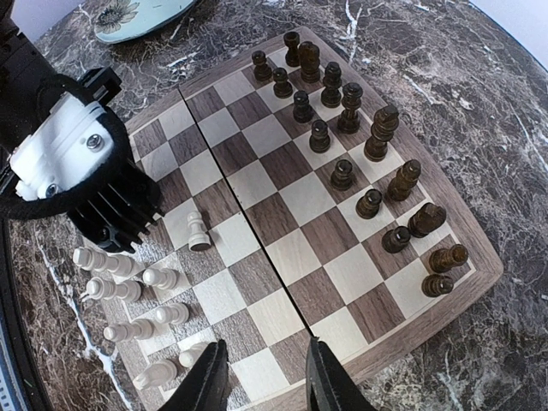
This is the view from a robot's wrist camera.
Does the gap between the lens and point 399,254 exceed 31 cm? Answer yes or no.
No
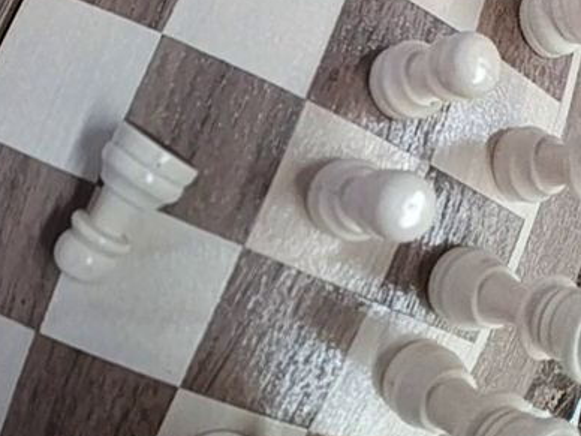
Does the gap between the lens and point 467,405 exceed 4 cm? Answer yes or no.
Yes
